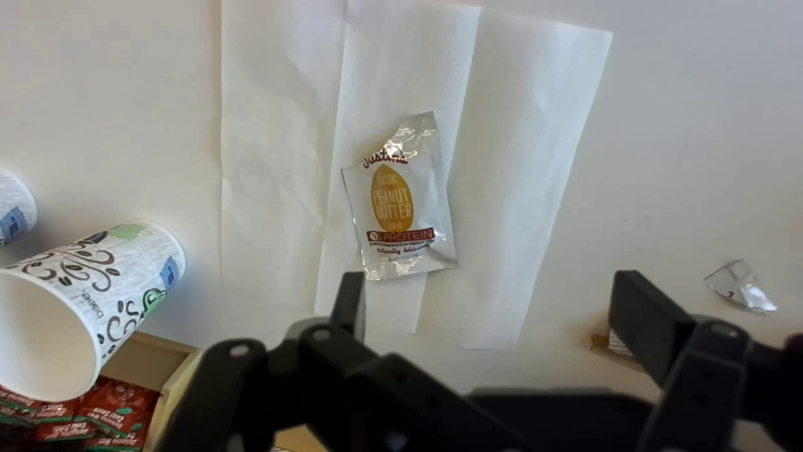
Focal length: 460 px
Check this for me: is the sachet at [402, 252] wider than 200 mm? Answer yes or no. No
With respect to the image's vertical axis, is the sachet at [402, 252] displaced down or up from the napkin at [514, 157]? down
